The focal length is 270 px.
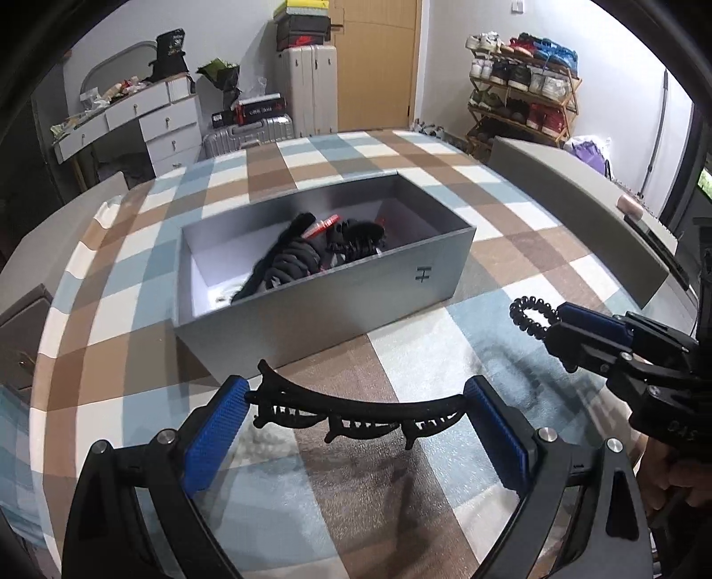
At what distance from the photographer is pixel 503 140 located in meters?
0.420

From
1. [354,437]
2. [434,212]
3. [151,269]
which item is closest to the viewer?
[354,437]

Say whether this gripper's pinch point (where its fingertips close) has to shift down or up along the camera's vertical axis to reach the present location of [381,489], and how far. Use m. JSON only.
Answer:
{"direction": "down", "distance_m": 0.061}

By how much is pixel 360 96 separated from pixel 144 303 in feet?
7.515

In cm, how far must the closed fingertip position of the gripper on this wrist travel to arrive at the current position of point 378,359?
4.3

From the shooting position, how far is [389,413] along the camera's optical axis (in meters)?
0.098

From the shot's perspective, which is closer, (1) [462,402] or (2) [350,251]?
(1) [462,402]

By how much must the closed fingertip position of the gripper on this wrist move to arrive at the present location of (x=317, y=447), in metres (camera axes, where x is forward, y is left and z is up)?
(0.003, 0.021, -0.043)

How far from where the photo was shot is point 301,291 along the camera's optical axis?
12.8 cm

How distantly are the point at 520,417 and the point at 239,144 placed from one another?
57.80 inches

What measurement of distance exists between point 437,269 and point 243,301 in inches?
4.62

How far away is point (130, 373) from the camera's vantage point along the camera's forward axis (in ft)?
0.496

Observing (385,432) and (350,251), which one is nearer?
(385,432)

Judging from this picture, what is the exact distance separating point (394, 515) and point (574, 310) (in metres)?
0.160

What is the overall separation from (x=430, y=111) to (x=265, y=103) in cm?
155.2

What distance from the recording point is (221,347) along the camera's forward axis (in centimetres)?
12.8

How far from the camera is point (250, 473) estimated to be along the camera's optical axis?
0.121m

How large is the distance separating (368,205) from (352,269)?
0.115 m

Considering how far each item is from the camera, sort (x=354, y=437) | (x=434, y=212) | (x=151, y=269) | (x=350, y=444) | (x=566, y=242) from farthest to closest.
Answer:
(x=566, y=242) > (x=151, y=269) > (x=434, y=212) > (x=350, y=444) > (x=354, y=437)

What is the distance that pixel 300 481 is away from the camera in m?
0.121

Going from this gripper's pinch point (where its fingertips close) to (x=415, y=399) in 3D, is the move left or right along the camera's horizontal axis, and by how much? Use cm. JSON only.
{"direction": "right", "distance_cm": 3.5}

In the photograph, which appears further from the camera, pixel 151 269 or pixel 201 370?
pixel 151 269

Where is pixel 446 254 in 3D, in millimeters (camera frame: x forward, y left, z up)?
(161, -55, 31)

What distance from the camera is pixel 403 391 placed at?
0.514ft

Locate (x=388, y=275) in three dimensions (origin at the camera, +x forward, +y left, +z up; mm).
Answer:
(150, -18, 16)

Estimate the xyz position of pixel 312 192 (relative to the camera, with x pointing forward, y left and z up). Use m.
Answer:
(0.193, 0.034, 0.084)

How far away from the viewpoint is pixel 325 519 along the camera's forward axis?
107 millimetres
